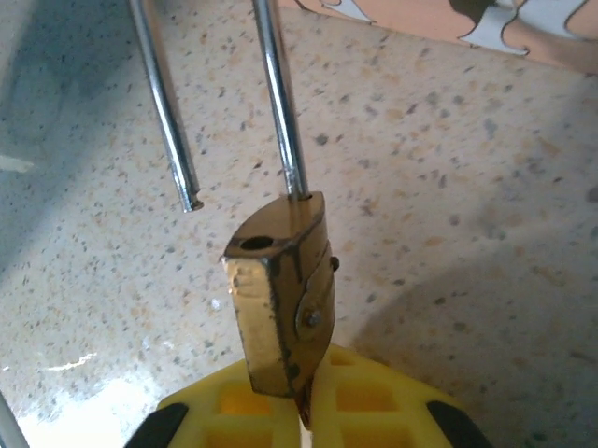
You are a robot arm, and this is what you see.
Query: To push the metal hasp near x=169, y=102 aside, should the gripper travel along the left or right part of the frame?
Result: left
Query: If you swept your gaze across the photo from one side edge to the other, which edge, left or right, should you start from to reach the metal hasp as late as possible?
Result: right
